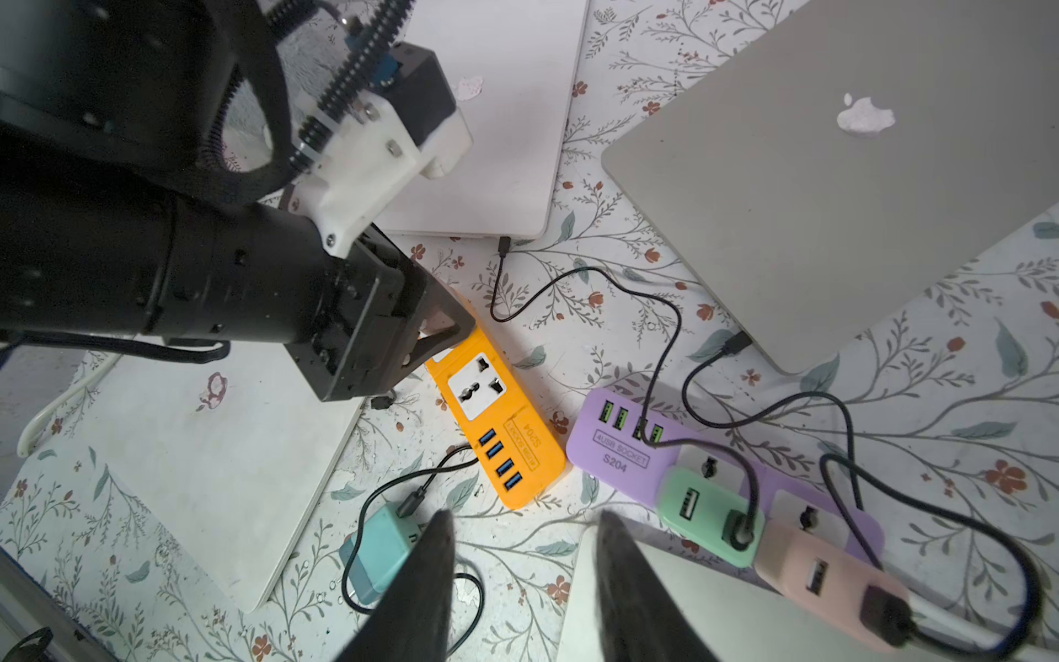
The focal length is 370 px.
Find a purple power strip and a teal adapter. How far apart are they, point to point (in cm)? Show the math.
Purple power strip: at (604, 449), depth: about 22.7 cm
Teal adapter: at (700, 508), depth: about 16.6 cm
Offset across the image: about 3.1 cm
Depth offset = 22.7 - 16.6 = 6.1 cm
Straight-line distance = sqrt(offset across the image^2 + depth offset^2) = sqrt(3.1^2 + 6.1^2) = 6.8 cm
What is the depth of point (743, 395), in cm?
24.3
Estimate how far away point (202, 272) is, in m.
0.114
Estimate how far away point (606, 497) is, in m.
0.246
